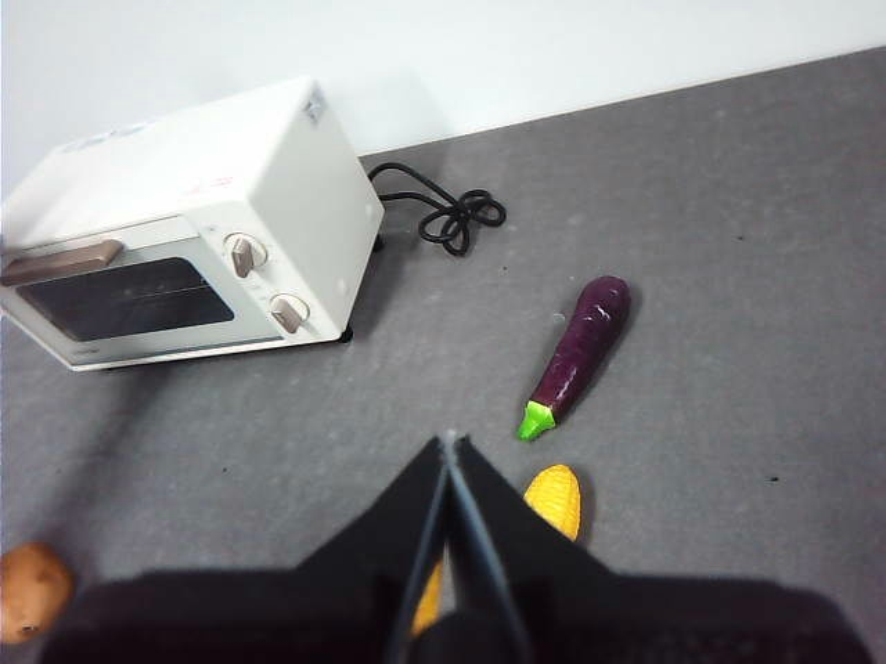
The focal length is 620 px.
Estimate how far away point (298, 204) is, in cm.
56.3
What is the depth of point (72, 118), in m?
0.924
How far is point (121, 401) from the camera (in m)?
0.705
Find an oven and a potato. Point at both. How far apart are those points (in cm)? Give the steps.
Oven: pixel (195, 228), depth ≈ 52.6 cm
Potato: pixel (31, 591), depth ≈ 49.8 cm
Offset in the image plane ≈ 31.9 cm
Depth offset = 52.6 - 49.8 = 2.8 cm
Total distance = sqrt(offset in the image plane^2 + depth offset^2) = sqrt(31.9^2 + 2.8^2) = 32.0 cm
